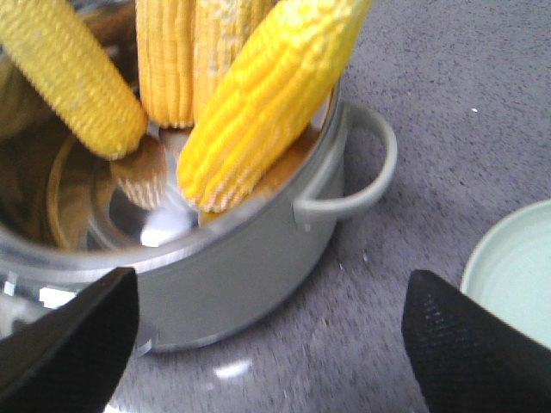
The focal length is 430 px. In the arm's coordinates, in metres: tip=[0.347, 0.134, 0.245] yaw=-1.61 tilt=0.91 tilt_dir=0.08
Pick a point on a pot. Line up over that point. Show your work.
Pot: at (213, 271)
Going straight down, the gripper lands at: (312, 382)
Gap right in the image: about -0.040 m
Gap up in the image: about 0.036 m
Image right, in the arm's axes = (cos(yaw), sin(yaw)) = (cos(-1.61), sin(-1.61)) = (-0.039, -0.999)
Image up, in the arm's axes = (-sin(yaw), cos(yaw)) = (0.999, -0.039)
Move = gap right * image right + gap up * image up = -0.040 * (-0.039, -0.999) + 0.036 * (0.999, -0.039) = (0.038, 0.039) m
New position = tip + move = (0.347, 0.134) + (0.038, 0.039) = (0.385, 0.173) m
Distance to move = sqrt(0.038^2 + 0.039^2) = 0.054 m
Lined up to begin with (within 0.02 m)? 0.054 >= 0.02, so no
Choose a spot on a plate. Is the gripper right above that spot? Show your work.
Plate: at (508, 270)
Going straight down, the gripper lands at: (312, 382)
Gap right in the image: about 0.134 m
Gap up in the image: about 0.069 m
Image right, in the arm's axes = (cos(yaw), sin(yaw)) = (cos(-1.61), sin(-1.61)) = (-0.039, -0.999)
Image up, in the arm's axes = (-sin(yaw), cos(yaw)) = (0.999, -0.039)
Move = gap right * image right + gap up * image up = 0.134 * (-0.039, -0.999) + 0.069 * (0.999, -0.039) = (0.064, -0.137) m
New position = tip + move = (0.347, 0.134) + (0.064, -0.137) = (0.411, -0.003) m
Distance to move = sqrt(0.064^2 + (-0.137)^2) = 0.151 m
Lined up (within 0.02 m)? 0.151 >= 0.02, so no
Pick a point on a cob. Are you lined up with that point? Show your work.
Cob: at (291, 60)
Going straight down, the gripper lands at: (312, 382)
Gap right in the image: about 0.005 m, ignoring height (the point only appears left of the landing spot because of the viewpoint)
Gap up in the image: about 0.095 m
Image right, in the arm's axes = (cos(yaw), sin(yaw)) = (cos(-1.61), sin(-1.61)) = (-0.039, -0.999)
Image up, in the arm's axes = (-sin(yaw), cos(yaw)) = (0.999, -0.039)
Move = gap right * image right + gap up * image up = 0.005 * (-0.039, -0.999) + 0.095 * (0.999, -0.039) = (0.095, -0.009) m
New position = tip + move = (0.347, 0.134) + (0.095, -0.009) = (0.442, 0.125) m
Distance to move = sqrt(0.095^2 + (-0.009)^2) = 0.095 m
Lined up (within 0.02 m)? 0.095 >= 0.02, so no
